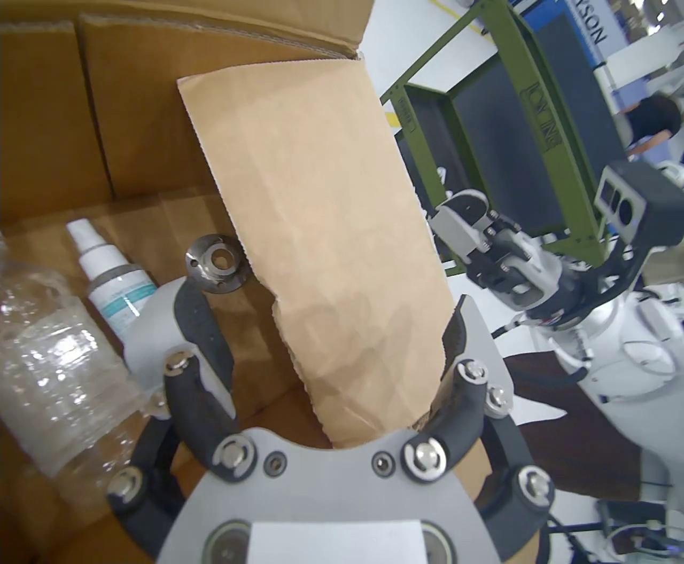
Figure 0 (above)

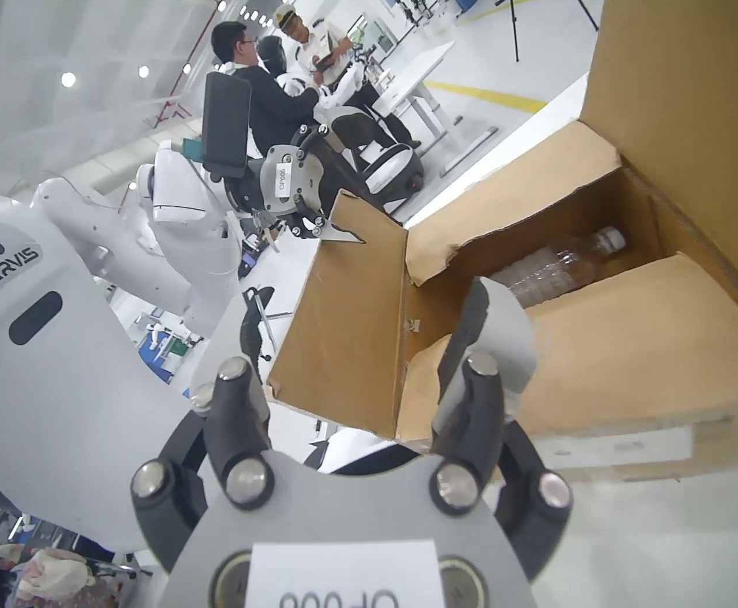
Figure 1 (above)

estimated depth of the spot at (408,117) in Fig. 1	3190mm.
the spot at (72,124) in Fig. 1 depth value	3712mm.
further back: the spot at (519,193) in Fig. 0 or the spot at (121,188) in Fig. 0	The spot at (519,193) in Fig. 0.
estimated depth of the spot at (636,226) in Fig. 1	295mm.
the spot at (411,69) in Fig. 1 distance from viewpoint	2039mm.
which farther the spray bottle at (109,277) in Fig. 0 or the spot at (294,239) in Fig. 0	The spray bottle at (109,277) in Fig. 0.
